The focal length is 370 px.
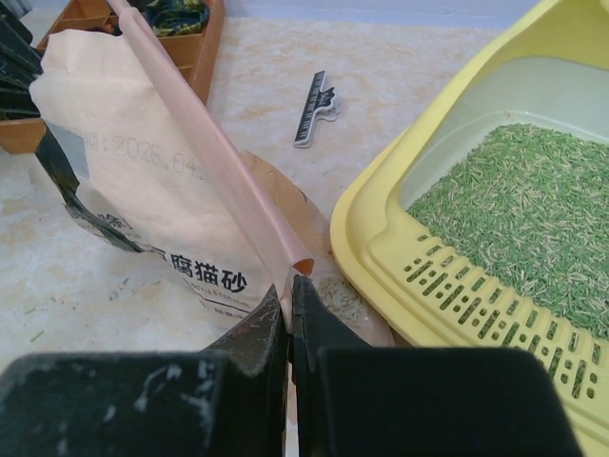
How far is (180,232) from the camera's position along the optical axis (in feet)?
0.51

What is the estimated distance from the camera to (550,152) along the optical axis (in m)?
0.41

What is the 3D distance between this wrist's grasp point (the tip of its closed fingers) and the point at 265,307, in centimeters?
4.4

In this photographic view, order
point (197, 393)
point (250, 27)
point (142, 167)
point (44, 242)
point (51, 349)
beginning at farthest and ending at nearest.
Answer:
point (250, 27) > point (44, 242) > point (51, 349) > point (142, 167) > point (197, 393)

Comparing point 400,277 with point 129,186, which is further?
point 400,277

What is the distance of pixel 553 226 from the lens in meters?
0.34

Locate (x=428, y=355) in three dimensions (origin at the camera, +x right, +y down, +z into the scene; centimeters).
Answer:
(1.1, 1.1, 3.4)

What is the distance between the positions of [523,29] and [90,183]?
353mm

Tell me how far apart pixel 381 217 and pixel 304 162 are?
20.0 cm

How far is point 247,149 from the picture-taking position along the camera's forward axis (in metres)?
0.46

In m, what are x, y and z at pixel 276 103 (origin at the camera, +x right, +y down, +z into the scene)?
(-0.038, -0.175, 0.508)

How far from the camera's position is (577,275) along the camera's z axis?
30.7cm

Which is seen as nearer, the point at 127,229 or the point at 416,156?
the point at 127,229

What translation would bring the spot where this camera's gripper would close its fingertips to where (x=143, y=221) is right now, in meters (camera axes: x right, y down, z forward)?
(-0.065, -0.025, 0.011)

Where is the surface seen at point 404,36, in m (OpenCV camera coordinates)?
(0.157, -0.305, 0.579)

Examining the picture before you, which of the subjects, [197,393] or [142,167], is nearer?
[197,393]

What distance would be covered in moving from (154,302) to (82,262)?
0.10 m

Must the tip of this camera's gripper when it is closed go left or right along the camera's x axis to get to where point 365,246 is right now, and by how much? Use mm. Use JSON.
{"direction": "right", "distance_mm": 46}

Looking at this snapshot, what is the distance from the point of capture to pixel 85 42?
6.00 inches

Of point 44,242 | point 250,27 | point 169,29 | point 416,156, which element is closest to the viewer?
point 416,156

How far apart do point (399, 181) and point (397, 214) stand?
2.6 cm

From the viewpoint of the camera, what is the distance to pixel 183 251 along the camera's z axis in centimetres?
16.0

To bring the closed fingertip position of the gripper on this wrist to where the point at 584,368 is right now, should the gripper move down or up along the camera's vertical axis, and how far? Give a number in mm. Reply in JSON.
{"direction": "down", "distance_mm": 56}

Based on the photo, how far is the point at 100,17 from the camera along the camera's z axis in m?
0.59

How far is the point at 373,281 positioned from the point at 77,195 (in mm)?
181

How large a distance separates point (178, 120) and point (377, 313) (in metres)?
0.19

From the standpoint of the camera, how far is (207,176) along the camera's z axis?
148 mm
